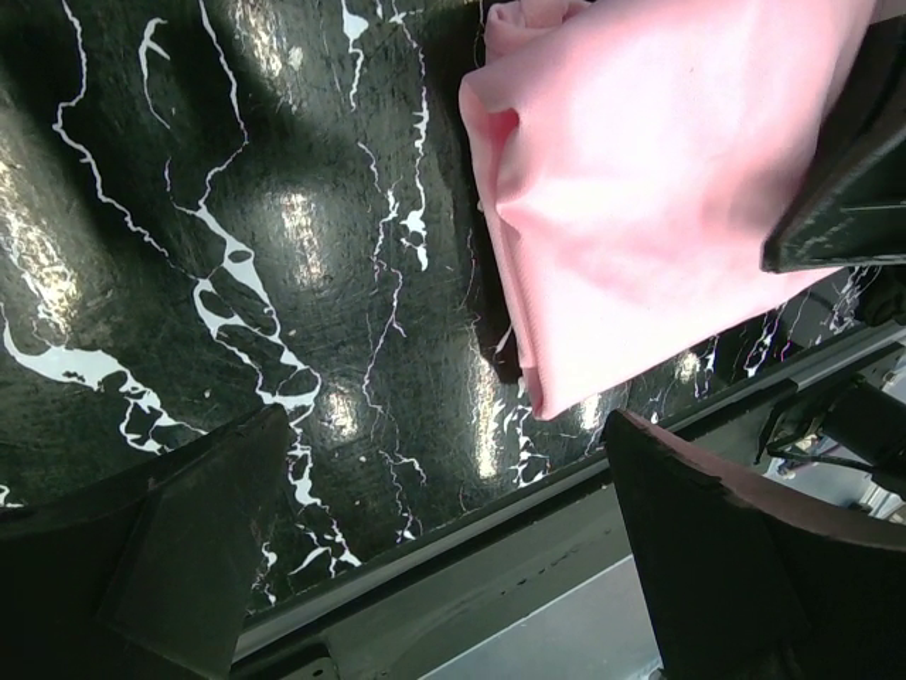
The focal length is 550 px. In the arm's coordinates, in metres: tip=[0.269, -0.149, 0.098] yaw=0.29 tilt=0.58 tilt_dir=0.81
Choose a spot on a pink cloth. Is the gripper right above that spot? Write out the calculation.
Pink cloth: pixel (643, 131)
Going straight down, the gripper lands at: (336, 283)
Error right in the picture ≈ 0.106 m
Error up in the picture ≈ 0.055 m
Picture right, in the arm's axes = (cos(yaw), sin(yaw)) = (cos(0.29), sin(0.29)) = (0.958, 0.286)
Picture up, in the arm's axes = (-sin(yaw), cos(yaw)) = (-0.286, 0.958)
Move = error right × picture right + error up × picture up = 0.106 × (0.958, 0.286) + 0.055 × (-0.286, 0.958) = (0.086, 0.083) m
Target = tip + move = (0.269, -0.149) + (0.086, 0.083) = (0.355, -0.066) m
Distance to move = √(0.086² + 0.083²) = 0.120 m
Lined up (within 0.02 m)? 0.120 ≥ 0.02, so no
